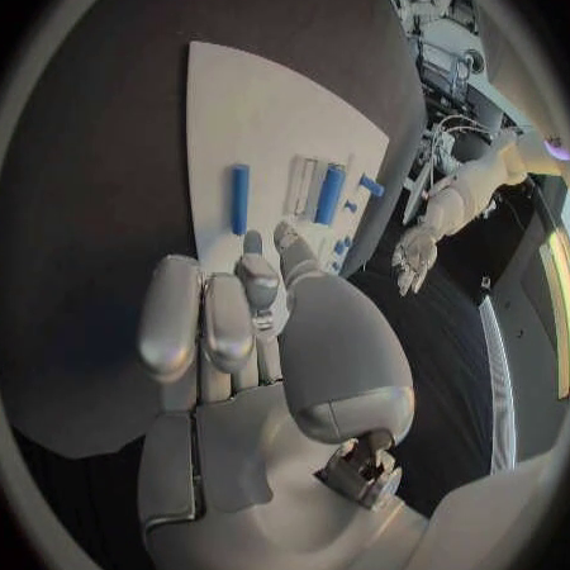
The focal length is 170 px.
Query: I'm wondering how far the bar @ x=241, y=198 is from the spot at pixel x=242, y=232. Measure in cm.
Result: 2.7 cm.
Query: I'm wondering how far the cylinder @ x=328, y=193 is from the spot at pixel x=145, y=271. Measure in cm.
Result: 20.3 cm.
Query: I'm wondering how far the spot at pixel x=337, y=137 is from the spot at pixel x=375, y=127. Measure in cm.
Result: 12.4 cm.
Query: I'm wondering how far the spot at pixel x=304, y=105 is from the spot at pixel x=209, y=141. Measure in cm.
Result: 9.9 cm.
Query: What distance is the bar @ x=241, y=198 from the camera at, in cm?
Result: 13.0 cm.
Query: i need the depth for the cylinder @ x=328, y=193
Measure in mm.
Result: 193 mm.
